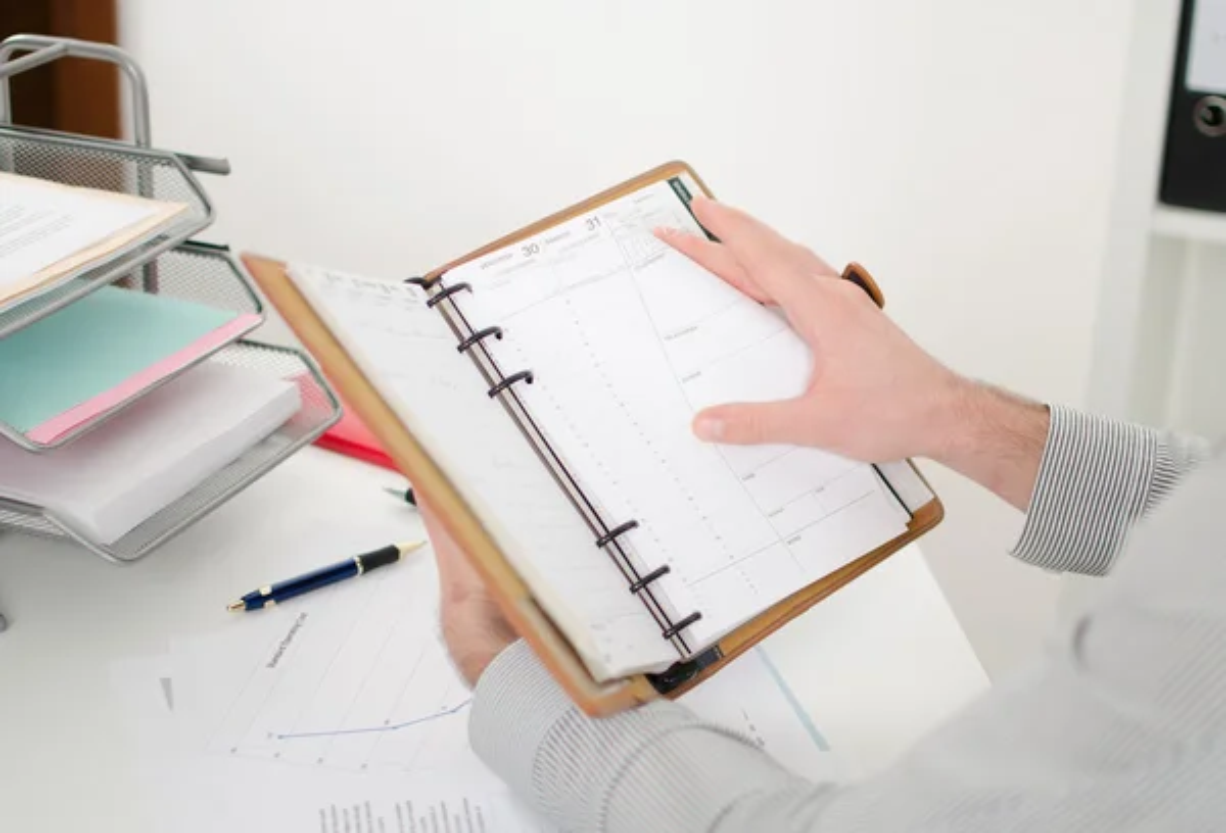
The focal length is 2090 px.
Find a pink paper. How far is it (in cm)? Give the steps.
Pixel: (142, 380)
Endpoints: (31, 439), (258, 317)
Size in pixels = sqrt((258 - 31)**2 + (439 - 317)**2) = 258 px
True size ~ 13.7 cm
Depth = focal length * true size / size in pixels = 2090 * 13.7 / 258 = 111.0 cm
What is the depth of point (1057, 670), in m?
0.80
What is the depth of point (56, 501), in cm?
109.2
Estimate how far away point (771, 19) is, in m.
1.50
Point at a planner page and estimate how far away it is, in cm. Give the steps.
Pixel: (650, 393)
Endpoints: (540, 237), (806, 584)
Size in pixels = sqrt((806 - 540)**2 + (584 - 237)**2) = 437 px
True size ~ 22.0 cm
Depth = focal length * true size / size in pixels = 2090 * 22.0 / 437 = 105.2 cm
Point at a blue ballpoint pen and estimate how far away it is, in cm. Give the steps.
Pixel: (323, 576)
Endpoints: (227, 609), (423, 542)
Size in pixels = sqrt((423 - 227)**2 + (609 - 542)**2) = 207 px
True size ~ 11.4 cm
Depth = focal length * true size / size in pixels = 2090 * 11.4 / 207 = 115.1 cm
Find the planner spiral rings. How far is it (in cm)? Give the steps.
Pixel: (552, 460)
Endpoints: (430, 280), (687, 652)
Size in pixels = sqrt((687 - 430)**2 + (652 - 280)**2) = 452 px
True size ~ 22.1 cm
Depth = focal length * true size / size in pixels = 2090 * 22.1 / 452 = 102.2 cm
